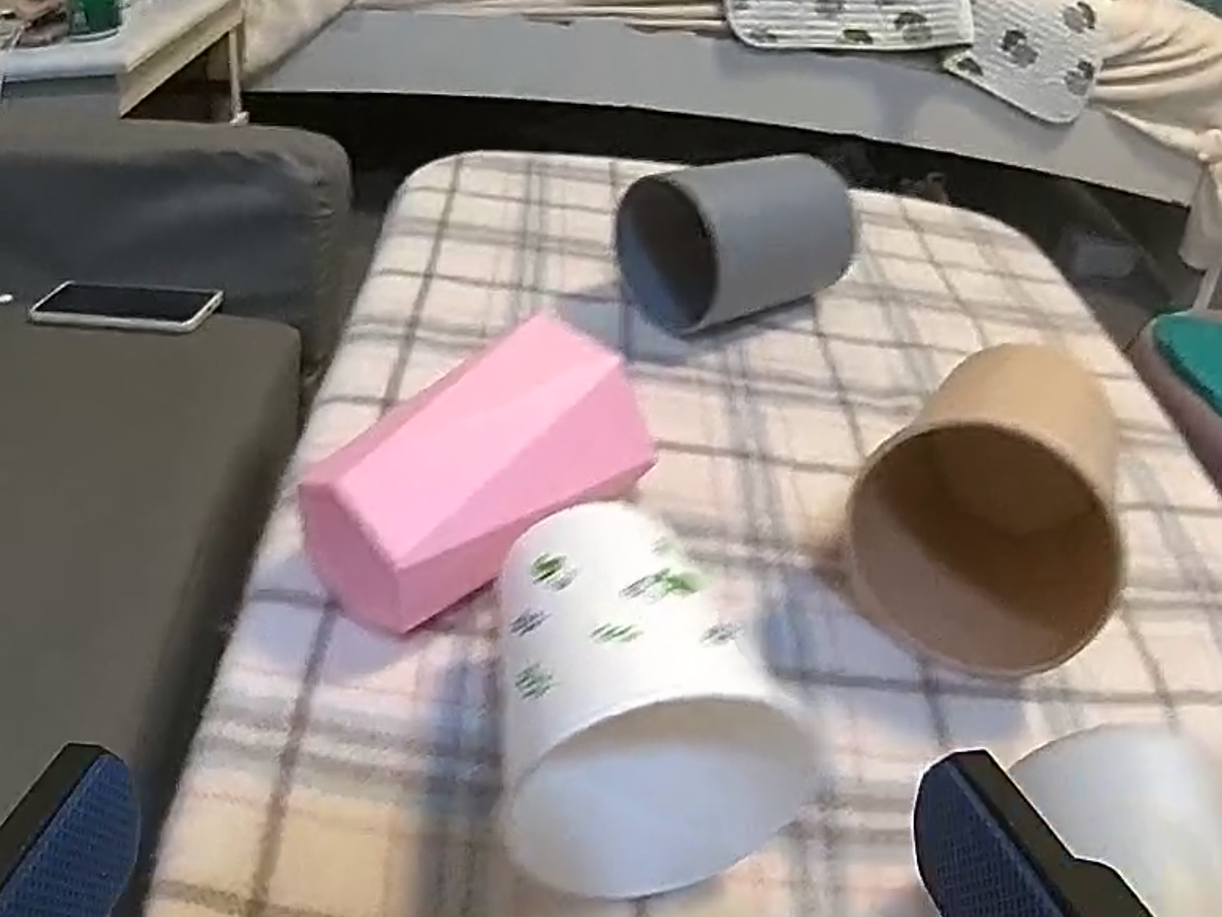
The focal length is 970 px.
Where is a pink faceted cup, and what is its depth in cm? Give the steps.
Pixel: (482, 471)
Edges: (320, 581), (625, 369)
Size in the image = sqrt((625 - 320)**2 + (581 - 369)**2) = 371 px
Actual size ~ 11.0 cm
Distance = focal length * actual size / size in the image = 970 * 11.0 / 371 = 28.8 cm
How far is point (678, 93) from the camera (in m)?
1.399
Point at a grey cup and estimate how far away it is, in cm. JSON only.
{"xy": [733, 238], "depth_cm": 38.6}
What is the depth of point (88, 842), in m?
0.092
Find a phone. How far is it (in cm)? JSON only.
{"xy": [123, 305], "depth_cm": 78.6}
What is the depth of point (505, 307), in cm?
43.4
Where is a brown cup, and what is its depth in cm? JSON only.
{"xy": [1001, 510], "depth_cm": 32.5}
